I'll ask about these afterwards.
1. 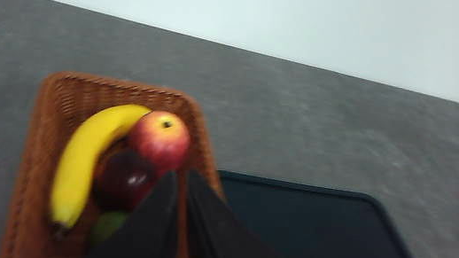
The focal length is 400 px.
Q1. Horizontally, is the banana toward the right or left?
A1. left

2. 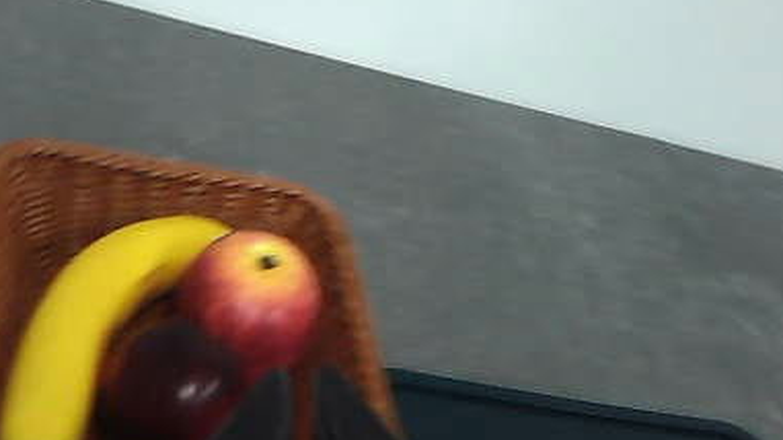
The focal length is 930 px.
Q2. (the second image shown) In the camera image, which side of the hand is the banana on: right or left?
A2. left

